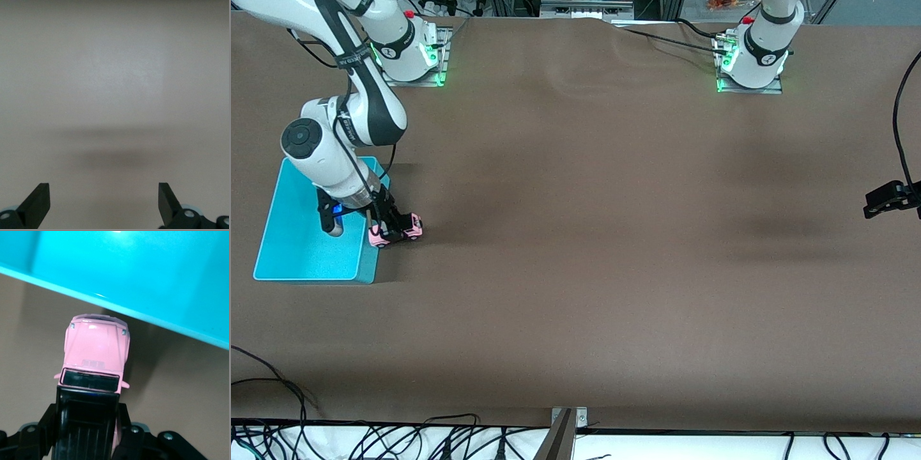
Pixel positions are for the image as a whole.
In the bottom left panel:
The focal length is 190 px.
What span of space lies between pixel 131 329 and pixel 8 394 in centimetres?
20.8

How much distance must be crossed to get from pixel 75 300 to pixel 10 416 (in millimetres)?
206

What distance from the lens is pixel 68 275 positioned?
218mm

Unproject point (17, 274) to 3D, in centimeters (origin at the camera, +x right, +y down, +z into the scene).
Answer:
(-7.2, -5.3, 13.1)

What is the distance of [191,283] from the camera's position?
0.228m

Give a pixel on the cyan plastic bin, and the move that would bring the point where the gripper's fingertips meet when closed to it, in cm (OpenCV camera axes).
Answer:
(147, 274), offset (6.3, -14.6, 6.3)

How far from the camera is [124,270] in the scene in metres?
0.224

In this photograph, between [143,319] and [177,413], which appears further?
[177,413]

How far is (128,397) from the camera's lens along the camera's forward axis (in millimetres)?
257

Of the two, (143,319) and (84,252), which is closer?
(143,319)

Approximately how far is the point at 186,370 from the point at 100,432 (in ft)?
0.511

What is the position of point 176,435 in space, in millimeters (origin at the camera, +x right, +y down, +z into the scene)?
(36, 53, 110)

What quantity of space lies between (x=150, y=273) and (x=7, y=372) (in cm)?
24.3

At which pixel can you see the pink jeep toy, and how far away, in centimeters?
[95,350], 14.2 centimeters

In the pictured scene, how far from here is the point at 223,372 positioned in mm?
243

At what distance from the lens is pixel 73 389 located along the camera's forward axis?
13.1cm

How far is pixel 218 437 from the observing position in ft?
0.842

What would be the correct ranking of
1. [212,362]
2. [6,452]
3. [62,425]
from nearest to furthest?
[6,452] → [62,425] → [212,362]

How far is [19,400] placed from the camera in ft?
0.883
